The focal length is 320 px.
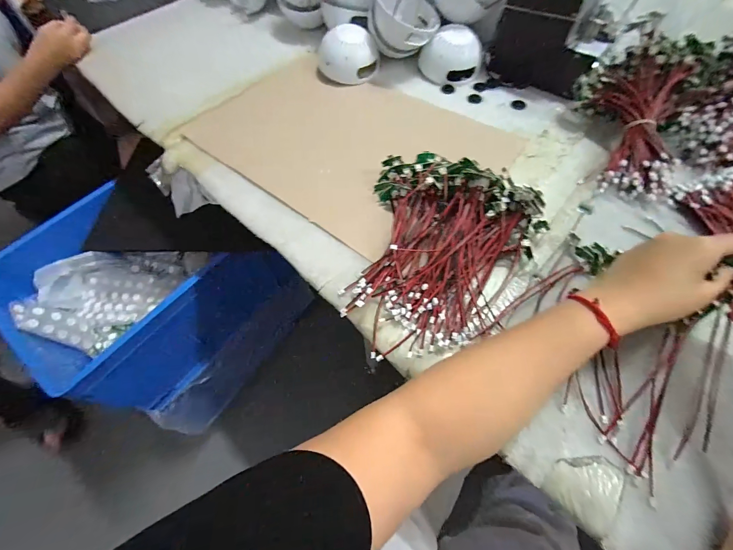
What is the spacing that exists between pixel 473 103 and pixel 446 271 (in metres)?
0.375

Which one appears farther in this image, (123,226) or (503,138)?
(123,226)

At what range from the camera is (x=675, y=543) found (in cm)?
27.5

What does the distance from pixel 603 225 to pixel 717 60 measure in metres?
0.343

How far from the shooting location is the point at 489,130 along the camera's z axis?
0.499 m

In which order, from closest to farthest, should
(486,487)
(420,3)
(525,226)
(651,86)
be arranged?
(525,226) → (651,86) → (420,3) → (486,487)

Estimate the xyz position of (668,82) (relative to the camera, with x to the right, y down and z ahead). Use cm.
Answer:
(41.7, -26.5, 44.3)

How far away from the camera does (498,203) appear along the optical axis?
15.00 inches

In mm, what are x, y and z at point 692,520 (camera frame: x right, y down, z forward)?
(285, 215, 281)

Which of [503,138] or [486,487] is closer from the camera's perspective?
[503,138]

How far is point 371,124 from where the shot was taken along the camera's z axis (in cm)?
58.0

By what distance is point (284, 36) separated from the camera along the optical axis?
0.680 metres

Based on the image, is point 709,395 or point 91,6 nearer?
point 709,395

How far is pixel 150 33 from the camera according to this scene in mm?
687

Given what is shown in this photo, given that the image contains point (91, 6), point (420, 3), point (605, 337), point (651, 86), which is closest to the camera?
point (605, 337)

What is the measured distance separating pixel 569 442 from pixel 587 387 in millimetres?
61

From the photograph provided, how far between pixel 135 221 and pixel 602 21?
109.4 centimetres

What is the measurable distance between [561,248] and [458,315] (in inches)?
6.91

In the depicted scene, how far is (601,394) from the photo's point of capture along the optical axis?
33.5cm

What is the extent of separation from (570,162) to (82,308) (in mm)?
1078

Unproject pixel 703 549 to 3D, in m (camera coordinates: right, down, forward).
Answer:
(0.287, 0.234, 0.274)

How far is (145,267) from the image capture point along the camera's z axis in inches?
33.69

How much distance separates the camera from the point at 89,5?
0.761 m
